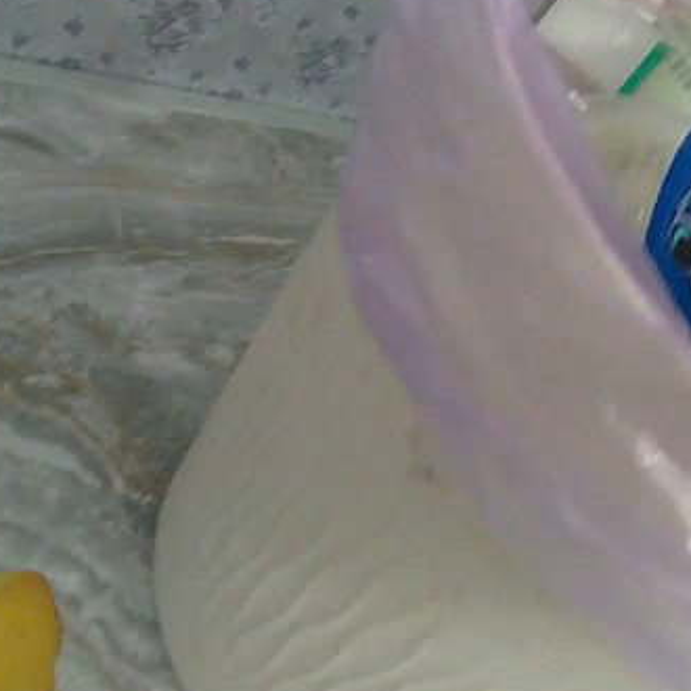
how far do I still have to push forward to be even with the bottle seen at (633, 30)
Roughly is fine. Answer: 212 millimeters
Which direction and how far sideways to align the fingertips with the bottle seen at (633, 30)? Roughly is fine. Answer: 56 millimeters right
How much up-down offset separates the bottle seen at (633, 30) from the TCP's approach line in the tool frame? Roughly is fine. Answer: 37 millimeters up
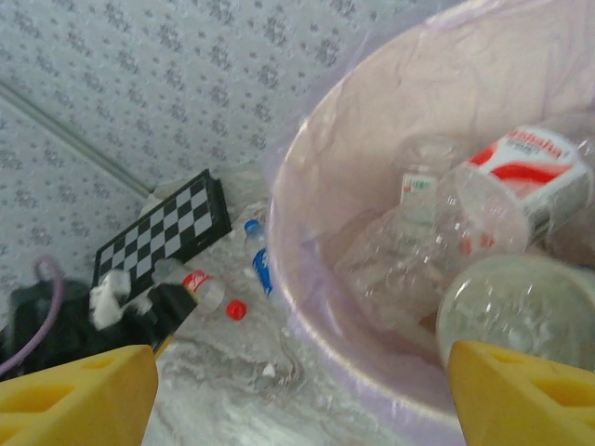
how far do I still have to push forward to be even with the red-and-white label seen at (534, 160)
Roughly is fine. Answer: 139 millimeters
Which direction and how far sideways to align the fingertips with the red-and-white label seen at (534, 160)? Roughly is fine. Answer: 139 millimeters right
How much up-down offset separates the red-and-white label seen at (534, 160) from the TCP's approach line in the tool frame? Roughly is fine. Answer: 15 millimeters up
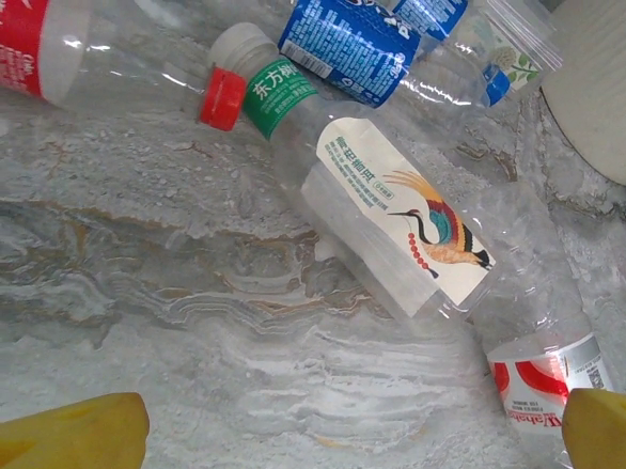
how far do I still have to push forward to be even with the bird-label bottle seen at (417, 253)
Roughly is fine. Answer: 128 millimeters
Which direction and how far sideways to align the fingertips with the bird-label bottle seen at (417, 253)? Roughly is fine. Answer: 33 millimeters right
